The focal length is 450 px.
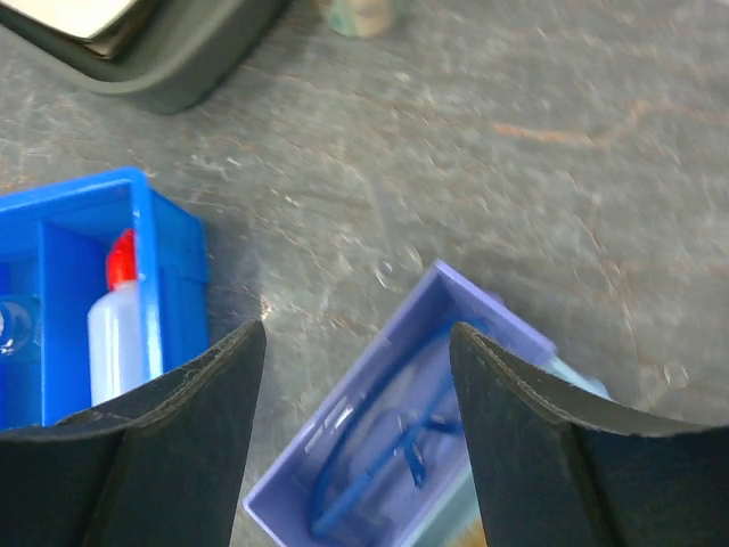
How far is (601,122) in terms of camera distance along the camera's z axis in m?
0.320

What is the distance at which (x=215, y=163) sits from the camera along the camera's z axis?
0.356 metres

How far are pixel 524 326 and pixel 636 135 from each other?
191 mm

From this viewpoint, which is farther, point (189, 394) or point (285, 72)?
point (285, 72)

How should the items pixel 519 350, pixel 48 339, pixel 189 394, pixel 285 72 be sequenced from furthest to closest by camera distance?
1. pixel 285 72
2. pixel 48 339
3. pixel 519 350
4. pixel 189 394

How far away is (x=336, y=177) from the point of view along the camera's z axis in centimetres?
33.9

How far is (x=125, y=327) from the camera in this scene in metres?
0.273

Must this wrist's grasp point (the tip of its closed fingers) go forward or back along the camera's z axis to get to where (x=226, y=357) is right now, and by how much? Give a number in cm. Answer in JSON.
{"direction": "back", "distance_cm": 3.8}

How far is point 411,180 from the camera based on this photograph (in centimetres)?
33.1

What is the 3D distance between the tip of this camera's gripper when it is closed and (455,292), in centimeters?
12.5

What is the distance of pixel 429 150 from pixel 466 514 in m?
0.244

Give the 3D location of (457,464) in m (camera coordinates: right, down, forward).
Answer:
(0.049, 0.098, 0.229)

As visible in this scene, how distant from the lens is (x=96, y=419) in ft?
0.242

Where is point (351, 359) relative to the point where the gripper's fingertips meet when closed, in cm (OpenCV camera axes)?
(-0.6, 3.8, 16.2)

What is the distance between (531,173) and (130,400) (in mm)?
303

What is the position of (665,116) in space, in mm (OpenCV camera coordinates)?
(217, -113, 315)

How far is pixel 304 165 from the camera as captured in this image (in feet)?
1.131

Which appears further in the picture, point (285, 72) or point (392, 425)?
point (285, 72)

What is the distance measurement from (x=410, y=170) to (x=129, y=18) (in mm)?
263

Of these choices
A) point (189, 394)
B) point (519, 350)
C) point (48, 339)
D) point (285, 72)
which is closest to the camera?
point (189, 394)

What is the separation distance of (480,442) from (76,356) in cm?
29.1

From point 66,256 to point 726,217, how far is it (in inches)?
17.79

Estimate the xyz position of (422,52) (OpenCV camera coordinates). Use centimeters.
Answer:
(4.7, -17.5, 35.1)

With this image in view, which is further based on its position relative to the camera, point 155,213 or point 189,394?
point 155,213

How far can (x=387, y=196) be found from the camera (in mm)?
331

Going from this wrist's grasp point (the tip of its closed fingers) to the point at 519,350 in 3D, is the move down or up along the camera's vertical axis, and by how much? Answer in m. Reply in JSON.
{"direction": "down", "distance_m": 0.023}

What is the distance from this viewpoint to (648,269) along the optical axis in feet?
0.971
